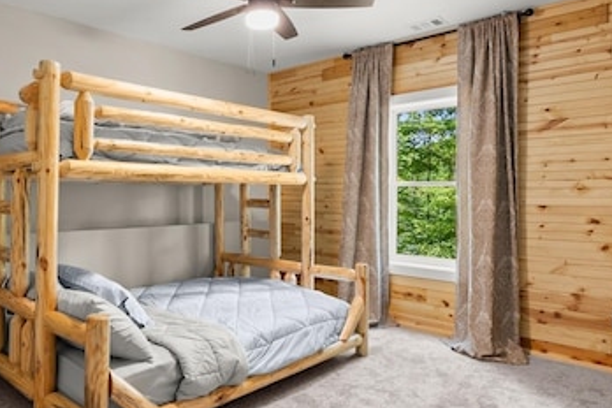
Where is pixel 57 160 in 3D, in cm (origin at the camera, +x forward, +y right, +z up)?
(208, -117, 20)

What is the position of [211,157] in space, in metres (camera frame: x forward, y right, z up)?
(2.90, -0.61, 0.30)

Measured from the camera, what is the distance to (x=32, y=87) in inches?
86.0

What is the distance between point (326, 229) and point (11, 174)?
9.90 feet

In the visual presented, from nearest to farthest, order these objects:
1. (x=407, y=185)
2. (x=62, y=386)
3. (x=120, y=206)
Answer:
(x=62, y=386) < (x=120, y=206) < (x=407, y=185)

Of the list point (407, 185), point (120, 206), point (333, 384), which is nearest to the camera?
point (333, 384)

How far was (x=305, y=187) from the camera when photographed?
12.4 feet

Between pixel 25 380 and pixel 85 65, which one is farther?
pixel 85 65

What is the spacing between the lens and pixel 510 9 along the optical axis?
3589mm

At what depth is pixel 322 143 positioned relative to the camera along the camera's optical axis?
4.88 meters

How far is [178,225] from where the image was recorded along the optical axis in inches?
160

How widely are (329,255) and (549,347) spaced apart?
200cm

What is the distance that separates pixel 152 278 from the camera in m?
3.80

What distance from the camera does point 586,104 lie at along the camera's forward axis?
344cm

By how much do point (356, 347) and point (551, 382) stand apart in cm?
123

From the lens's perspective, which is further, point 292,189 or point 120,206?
point 292,189

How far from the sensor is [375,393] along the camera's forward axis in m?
2.98

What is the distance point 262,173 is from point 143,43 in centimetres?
180

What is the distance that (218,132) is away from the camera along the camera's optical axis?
294 cm

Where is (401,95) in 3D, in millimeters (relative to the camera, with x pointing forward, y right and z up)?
(4287, 825, 977)

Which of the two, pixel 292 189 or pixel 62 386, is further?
pixel 292 189

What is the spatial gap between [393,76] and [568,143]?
151cm

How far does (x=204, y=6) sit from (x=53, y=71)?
158 centimetres
